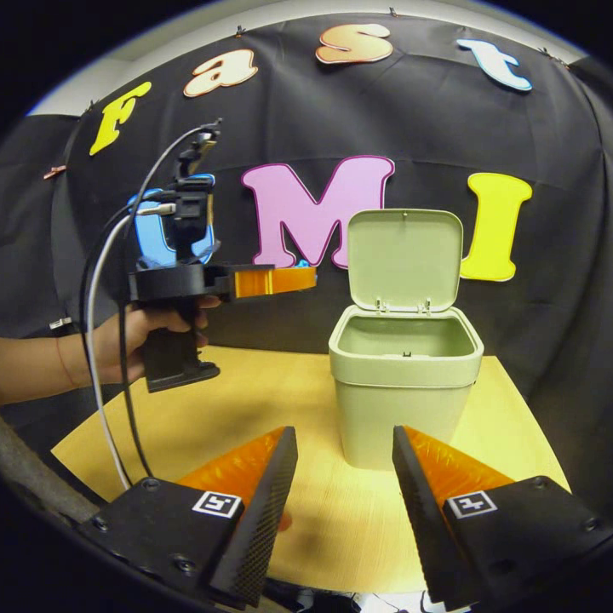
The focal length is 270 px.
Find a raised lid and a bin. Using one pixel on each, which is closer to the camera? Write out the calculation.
Raised lid: pixel (404, 256), depth ~ 43.3 cm
Bin: pixel (404, 374), depth ~ 31.6 cm
Comparison: 31.6 < 43.3
Answer: bin
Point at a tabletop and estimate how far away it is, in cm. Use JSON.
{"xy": [226, 409], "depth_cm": 57.8}
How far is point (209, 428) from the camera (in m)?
0.51
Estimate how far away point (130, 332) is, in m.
0.15
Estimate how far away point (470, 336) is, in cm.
36.8
